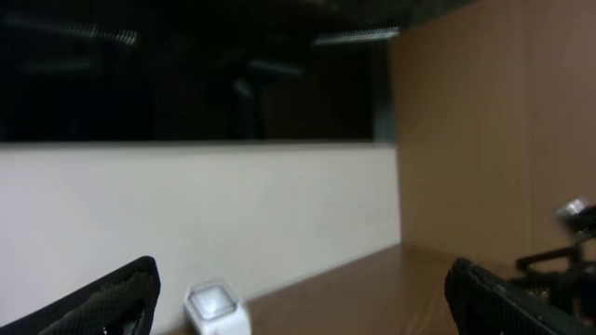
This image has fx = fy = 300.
Prompt: Determine the additional camera distance of the point at column 439, row 215 over the point at column 546, row 52.
Response: 241 mm

Prompt: Which is nearest the camera out of the point at column 336, row 221 and the point at column 397, row 87?
Response: the point at column 336, row 221

Prompt: Range to the point at column 279, row 207?
Response: 793 mm

